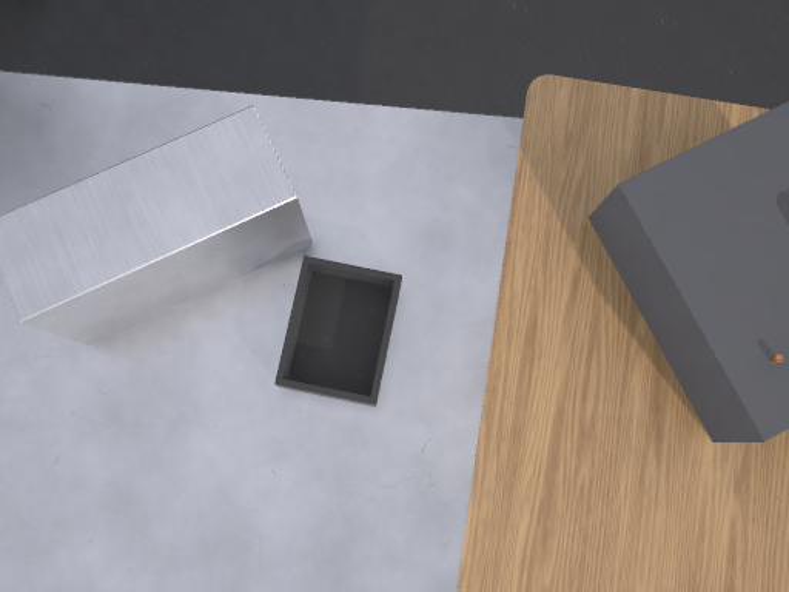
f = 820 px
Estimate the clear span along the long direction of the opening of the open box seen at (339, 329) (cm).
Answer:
7.4 cm.
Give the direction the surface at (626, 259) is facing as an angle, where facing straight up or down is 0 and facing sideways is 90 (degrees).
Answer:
90°.
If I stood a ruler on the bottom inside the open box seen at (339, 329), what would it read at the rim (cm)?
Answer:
2.3 cm.
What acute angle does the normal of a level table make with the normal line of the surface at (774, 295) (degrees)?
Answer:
0°.
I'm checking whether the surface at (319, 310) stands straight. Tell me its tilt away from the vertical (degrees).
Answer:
90°.
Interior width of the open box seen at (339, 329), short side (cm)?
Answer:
5.5 cm.
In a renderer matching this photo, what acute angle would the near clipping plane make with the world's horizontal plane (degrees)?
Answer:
10°.
